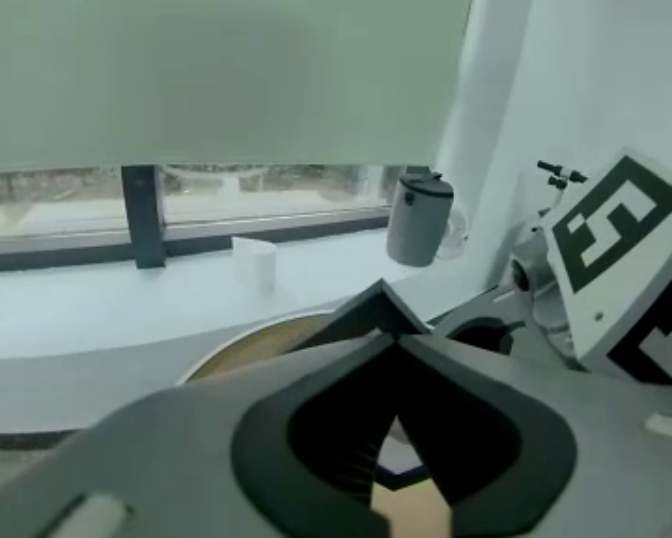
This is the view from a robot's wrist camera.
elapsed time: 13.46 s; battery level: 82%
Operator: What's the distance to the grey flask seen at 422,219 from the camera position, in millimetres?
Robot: Looks like 870 millimeters.
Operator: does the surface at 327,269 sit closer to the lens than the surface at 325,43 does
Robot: no
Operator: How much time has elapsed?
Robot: The elapsed time is 13.46 s.
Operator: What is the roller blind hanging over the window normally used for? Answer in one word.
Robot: Shading
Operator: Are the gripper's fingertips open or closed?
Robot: Closed at the tips
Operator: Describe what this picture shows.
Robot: A gripper with dark fingers points towards a white windowsill where a grey cylindrical container with a dark top stands, below a window with a partly lowered blind, with a black-and-white patterned marker block on the right.
